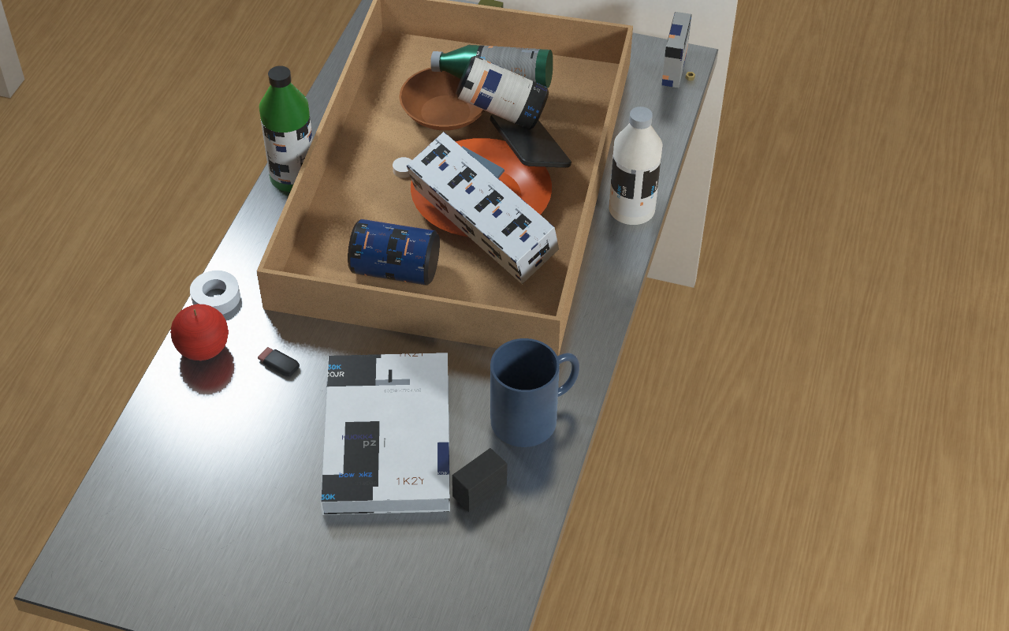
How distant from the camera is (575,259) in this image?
201.0cm

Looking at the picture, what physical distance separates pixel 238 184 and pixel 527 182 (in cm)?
106.8

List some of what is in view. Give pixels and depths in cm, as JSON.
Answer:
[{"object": "box", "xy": [483, 207], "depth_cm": 203.4}, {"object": "can", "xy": [393, 252], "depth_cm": 201.8}]

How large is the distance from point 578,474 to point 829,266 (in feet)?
4.05

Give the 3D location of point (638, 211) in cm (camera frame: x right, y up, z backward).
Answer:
(18.5, 14.4, -212.8)

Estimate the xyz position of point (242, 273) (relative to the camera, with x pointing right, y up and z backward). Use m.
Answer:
(-0.356, 0.057, -2.084)

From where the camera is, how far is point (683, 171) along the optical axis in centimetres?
269.9

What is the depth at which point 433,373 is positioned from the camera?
1936 mm

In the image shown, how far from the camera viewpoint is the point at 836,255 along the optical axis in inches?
116.86

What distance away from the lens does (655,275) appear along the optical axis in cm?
291.8

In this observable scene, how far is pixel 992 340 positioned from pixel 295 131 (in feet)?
4.67

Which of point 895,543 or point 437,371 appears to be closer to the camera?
point 437,371

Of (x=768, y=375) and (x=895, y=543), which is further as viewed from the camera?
(x=768, y=375)

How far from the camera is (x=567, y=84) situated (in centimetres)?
233.7

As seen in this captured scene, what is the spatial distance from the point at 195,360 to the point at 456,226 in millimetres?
404

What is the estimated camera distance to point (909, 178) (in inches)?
122.35

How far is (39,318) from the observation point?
112.30 inches

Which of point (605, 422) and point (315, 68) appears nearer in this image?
point (605, 422)
